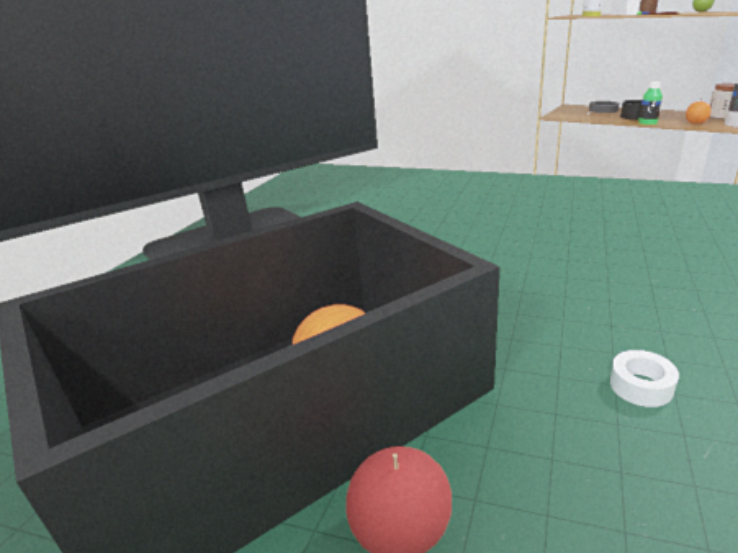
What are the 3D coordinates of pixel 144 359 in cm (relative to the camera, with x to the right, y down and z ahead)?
(-18.5, 7.0, 44.4)

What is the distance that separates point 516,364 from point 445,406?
0.098m

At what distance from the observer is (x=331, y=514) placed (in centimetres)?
33.4

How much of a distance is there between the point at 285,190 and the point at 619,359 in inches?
27.63

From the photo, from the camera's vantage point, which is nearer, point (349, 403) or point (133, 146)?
point (349, 403)

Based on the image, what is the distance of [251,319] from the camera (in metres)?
0.486

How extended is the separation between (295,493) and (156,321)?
19.6cm

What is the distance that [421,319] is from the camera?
34.0cm

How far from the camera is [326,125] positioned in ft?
2.530

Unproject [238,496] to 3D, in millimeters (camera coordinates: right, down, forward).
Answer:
(-76, 131, 305)

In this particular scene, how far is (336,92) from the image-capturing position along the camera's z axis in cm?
76.3

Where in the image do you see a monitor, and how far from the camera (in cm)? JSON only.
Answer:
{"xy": [133, 54], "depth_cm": 59.9}

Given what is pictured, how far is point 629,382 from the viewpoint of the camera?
38.5 cm

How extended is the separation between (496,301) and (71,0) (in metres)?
0.524

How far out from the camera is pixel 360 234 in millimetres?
510

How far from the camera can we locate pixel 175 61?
24.65 inches
